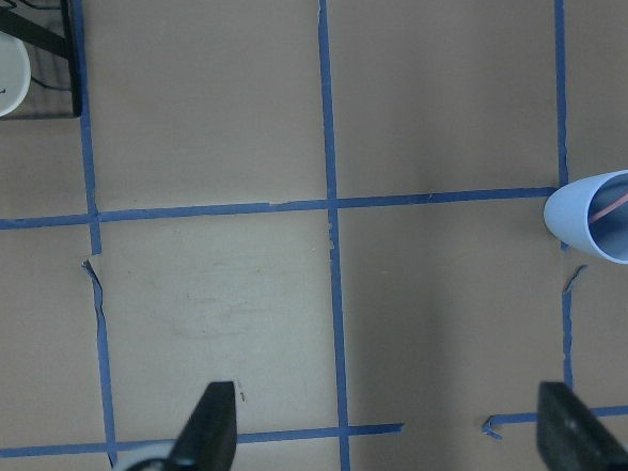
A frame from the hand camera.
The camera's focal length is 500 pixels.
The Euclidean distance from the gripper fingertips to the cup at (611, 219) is 41.7 cm.
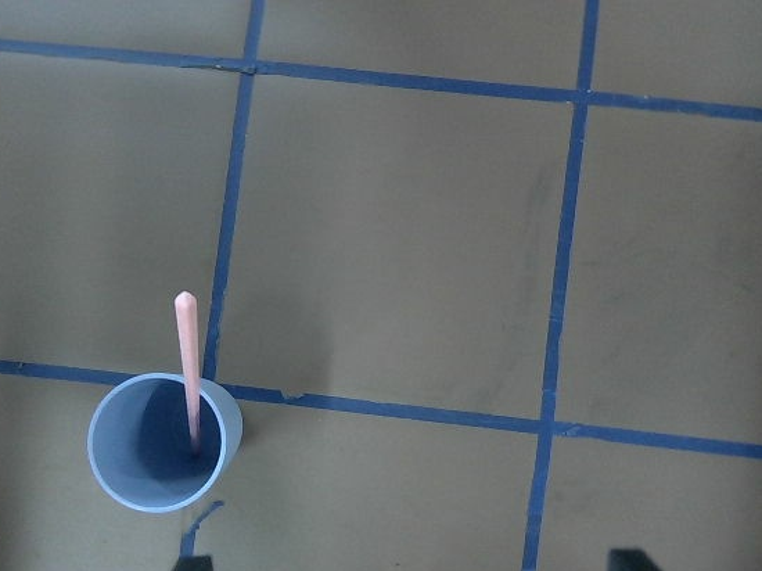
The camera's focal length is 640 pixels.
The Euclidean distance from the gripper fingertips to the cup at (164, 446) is 32.2 cm.
